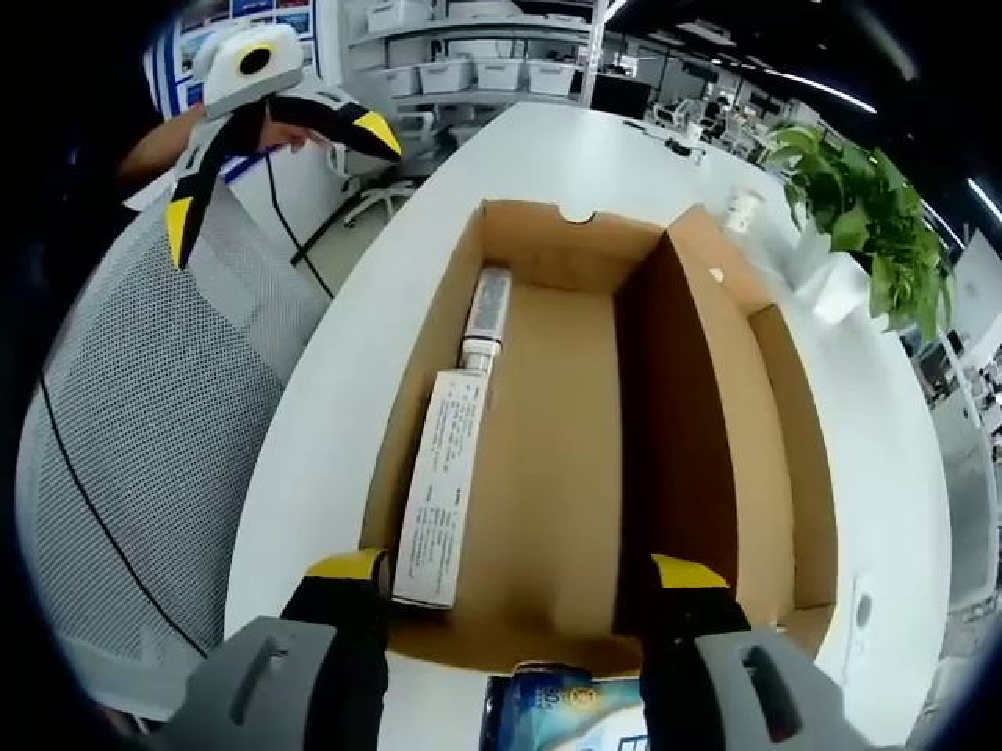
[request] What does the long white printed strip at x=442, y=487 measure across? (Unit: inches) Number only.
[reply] 1.0
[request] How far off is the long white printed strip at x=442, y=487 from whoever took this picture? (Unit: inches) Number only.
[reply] 5.5
